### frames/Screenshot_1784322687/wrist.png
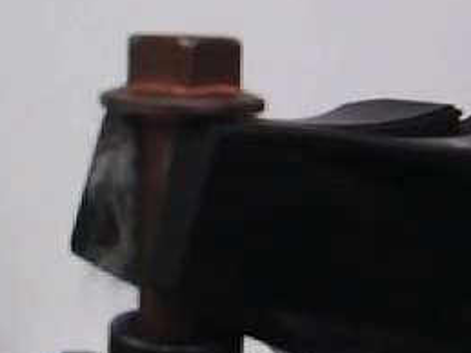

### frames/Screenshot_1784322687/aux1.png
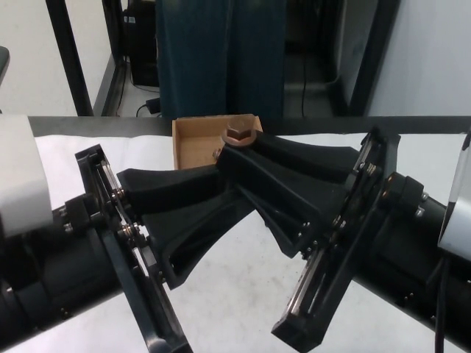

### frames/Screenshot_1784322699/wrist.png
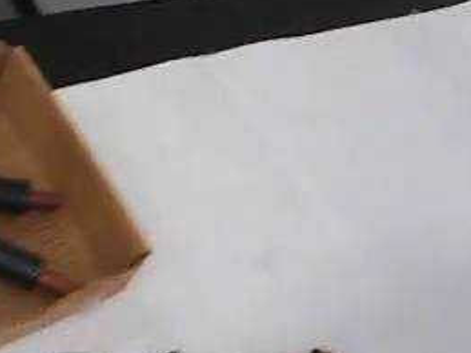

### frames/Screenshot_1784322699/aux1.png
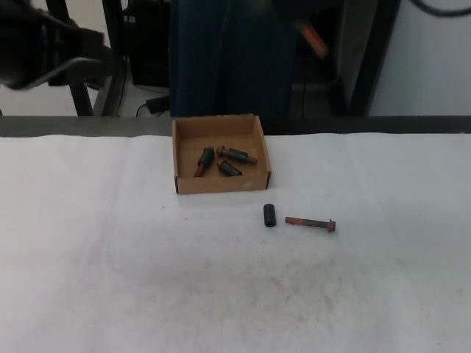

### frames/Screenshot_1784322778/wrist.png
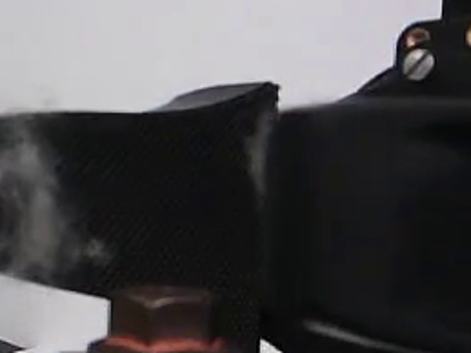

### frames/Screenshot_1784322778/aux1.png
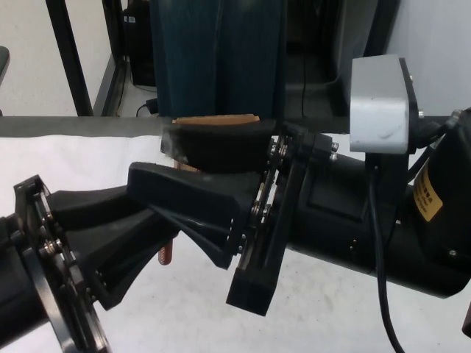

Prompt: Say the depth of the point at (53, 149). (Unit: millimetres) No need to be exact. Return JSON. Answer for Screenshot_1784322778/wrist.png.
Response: {"value_mm": 120}

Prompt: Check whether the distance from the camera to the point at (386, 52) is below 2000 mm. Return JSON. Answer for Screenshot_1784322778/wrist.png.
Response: {"value": true}

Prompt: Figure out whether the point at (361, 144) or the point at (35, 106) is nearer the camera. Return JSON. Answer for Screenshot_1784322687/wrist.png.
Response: {"value": "point at (361, 144)"}

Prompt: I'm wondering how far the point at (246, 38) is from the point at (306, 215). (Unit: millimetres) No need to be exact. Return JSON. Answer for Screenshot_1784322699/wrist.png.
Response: {"value_mm": 165}

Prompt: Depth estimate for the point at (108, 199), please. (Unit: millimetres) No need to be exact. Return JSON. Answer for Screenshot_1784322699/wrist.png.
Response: {"value_mm": 494}

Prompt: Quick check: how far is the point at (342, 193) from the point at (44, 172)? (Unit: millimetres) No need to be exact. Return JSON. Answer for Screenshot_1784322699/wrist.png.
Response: {"value_mm": 224}

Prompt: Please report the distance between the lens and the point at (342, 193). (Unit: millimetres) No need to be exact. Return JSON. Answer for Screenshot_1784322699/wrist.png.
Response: {"value_mm": 647}

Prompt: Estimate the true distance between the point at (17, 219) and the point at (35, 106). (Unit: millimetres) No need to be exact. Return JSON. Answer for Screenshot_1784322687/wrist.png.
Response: {"value_mm": 115}

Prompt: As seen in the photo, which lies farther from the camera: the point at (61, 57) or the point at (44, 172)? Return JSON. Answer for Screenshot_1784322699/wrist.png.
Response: {"value": "point at (61, 57)"}

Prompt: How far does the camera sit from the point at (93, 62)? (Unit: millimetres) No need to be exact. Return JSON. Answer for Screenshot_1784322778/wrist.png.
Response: {"value_mm": 867}

